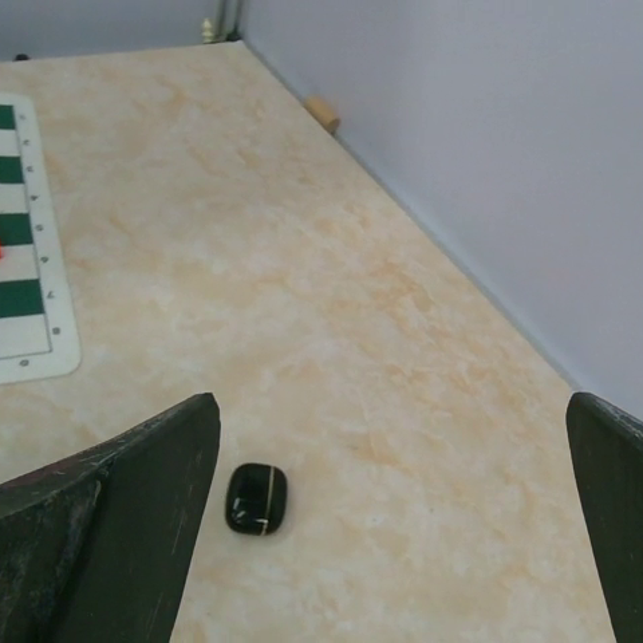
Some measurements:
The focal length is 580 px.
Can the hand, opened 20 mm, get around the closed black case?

No

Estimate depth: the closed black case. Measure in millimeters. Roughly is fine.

426

